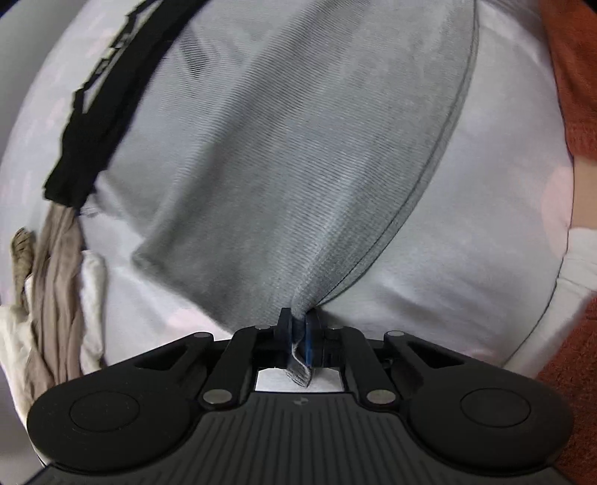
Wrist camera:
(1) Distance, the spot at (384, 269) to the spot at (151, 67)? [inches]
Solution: Just about 10.8 in.
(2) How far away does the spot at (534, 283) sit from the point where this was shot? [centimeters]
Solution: About 10.7 cm from the camera.
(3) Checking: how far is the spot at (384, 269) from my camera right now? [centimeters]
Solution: 13.4 cm.
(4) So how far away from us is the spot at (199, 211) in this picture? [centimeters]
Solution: Its depth is about 16.5 cm.
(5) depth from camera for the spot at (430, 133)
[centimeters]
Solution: The spot at (430, 133) sits about 12.5 cm away.
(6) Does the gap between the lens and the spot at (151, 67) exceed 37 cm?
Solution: No.
